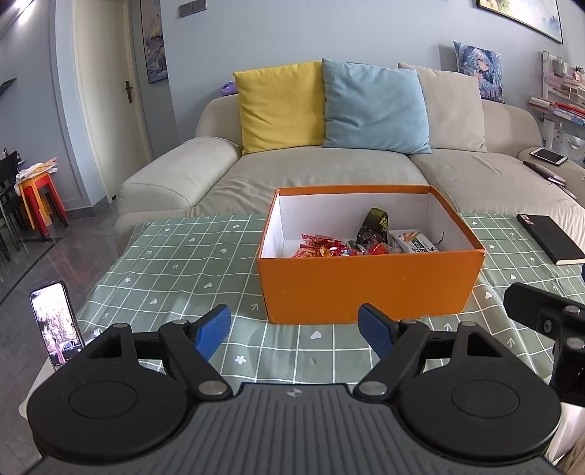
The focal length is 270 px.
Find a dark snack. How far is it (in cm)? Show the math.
Location: (372, 231)
Edge pixels: (361, 226), (387, 226)
Apparent size = 387 - 361 = 26 px
Actual size ≈ 4.7 cm
Distance = focal length * actual size / apparent size = 270 * 4.7 / 26 = 48.8 cm
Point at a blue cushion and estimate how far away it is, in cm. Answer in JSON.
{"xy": [374, 106], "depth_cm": 94.6}
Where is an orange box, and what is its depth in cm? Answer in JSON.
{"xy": [309, 291], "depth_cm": 32.6}
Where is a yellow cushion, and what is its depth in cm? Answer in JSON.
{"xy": [281, 101], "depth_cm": 103.7}
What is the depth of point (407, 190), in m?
0.460
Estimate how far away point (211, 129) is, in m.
1.212
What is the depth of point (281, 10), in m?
1.034
